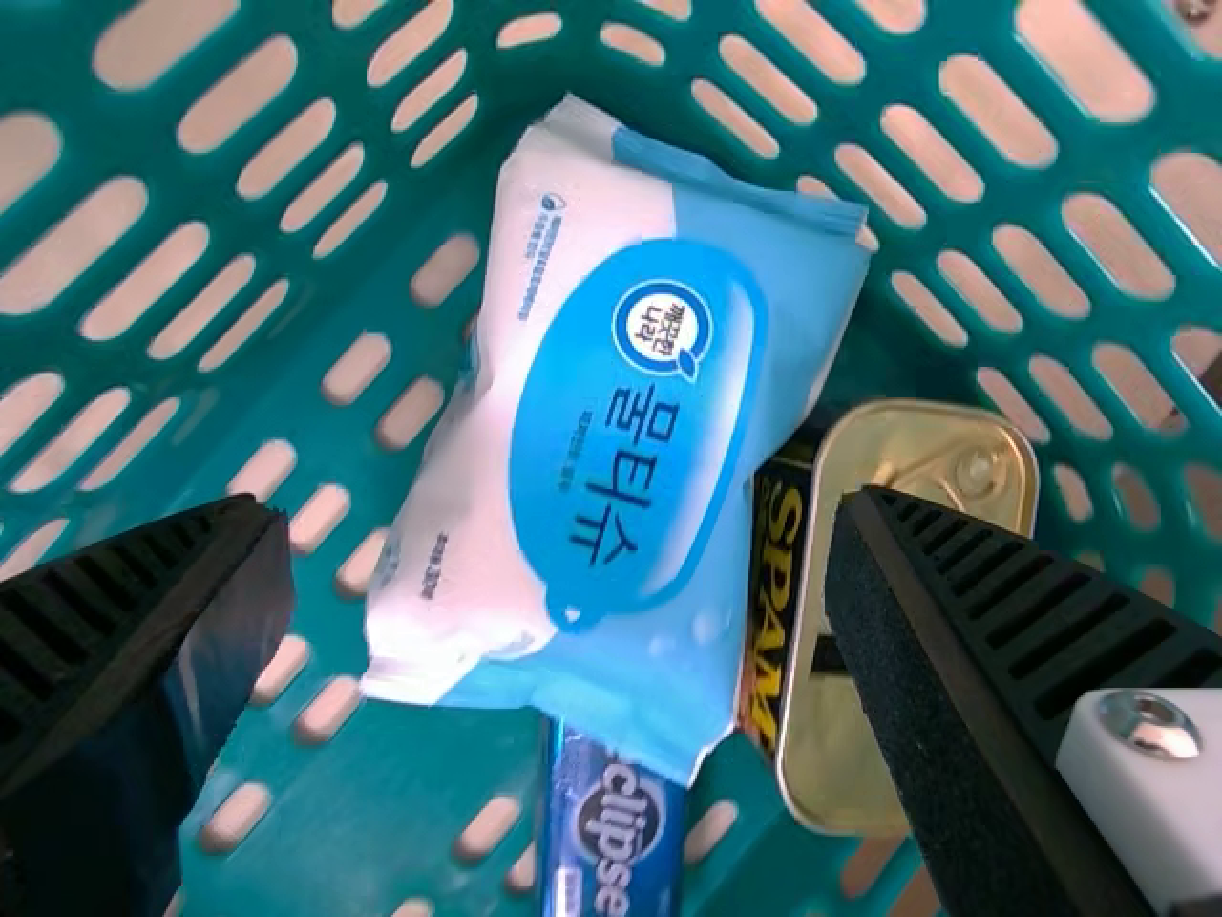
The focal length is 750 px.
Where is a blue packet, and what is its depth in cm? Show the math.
Location: (611, 831)
Opposite edges: (546, 821), (682, 830)
Span in pixels = √((682 - 546)² + (830 - 821)²) = 136 px
Actual span ≈ 3.5 cm
Depth = focal length × actual span / span in pixels = 750 × 3.5 / 136 = 19.3 cm
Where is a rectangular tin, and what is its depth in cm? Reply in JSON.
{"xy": [829, 746], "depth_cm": 17.0}
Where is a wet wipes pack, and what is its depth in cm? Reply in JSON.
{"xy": [611, 423], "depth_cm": 14.9}
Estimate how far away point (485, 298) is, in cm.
15.6
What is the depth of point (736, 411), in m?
0.149
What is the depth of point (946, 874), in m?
0.077
